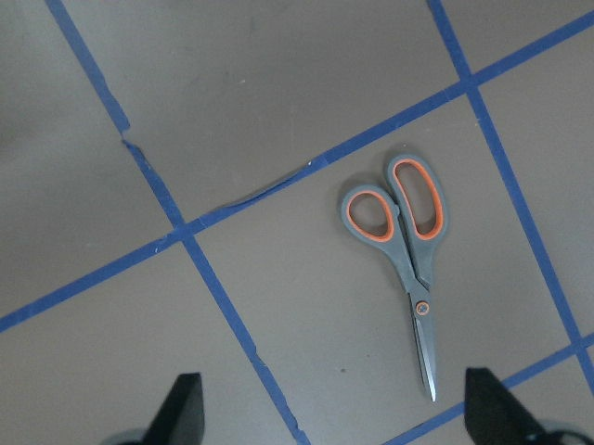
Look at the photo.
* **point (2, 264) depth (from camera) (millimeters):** 316
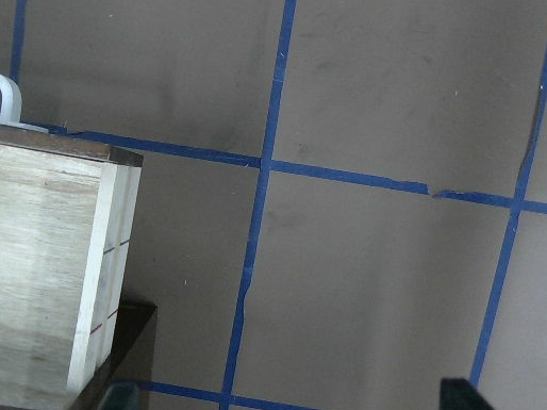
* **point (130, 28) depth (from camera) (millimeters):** 448
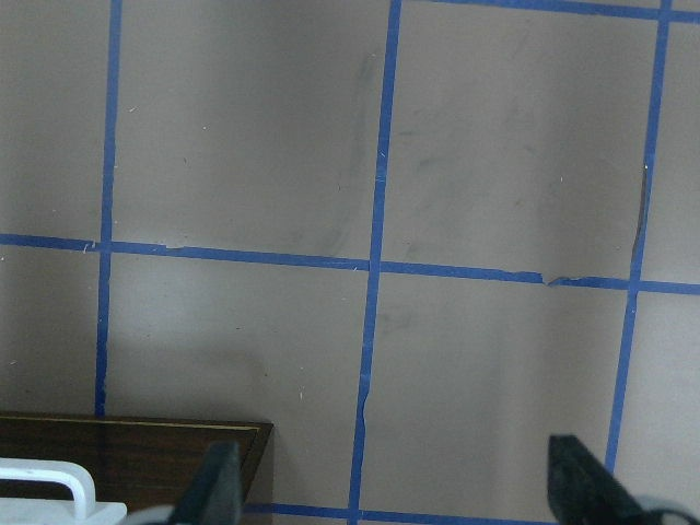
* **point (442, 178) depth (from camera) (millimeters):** 457
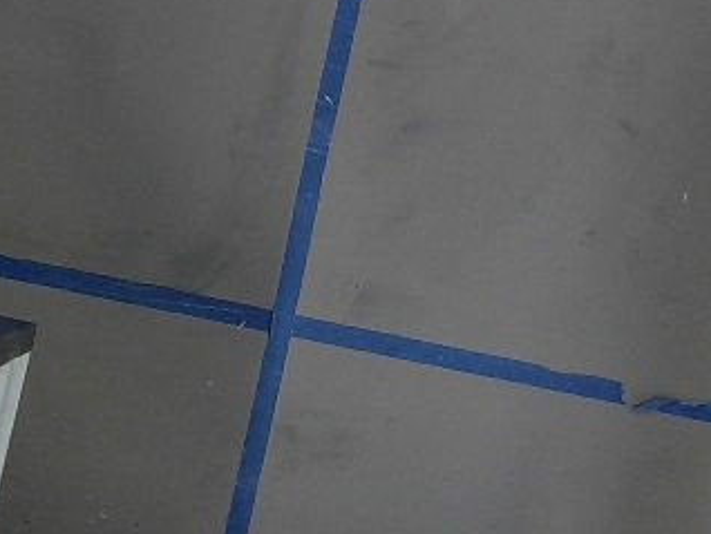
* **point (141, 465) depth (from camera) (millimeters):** 458
